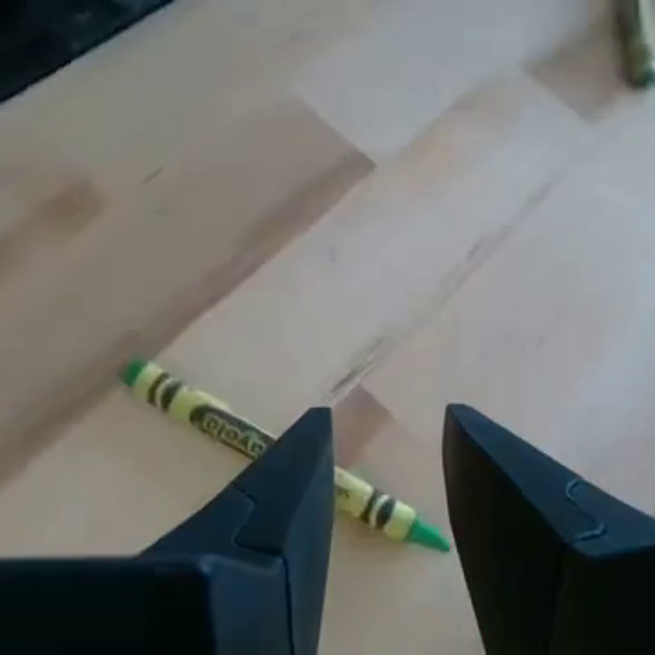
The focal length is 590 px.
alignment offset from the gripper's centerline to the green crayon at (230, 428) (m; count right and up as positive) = -0.035, -0.020
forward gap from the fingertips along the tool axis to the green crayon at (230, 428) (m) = 0.036
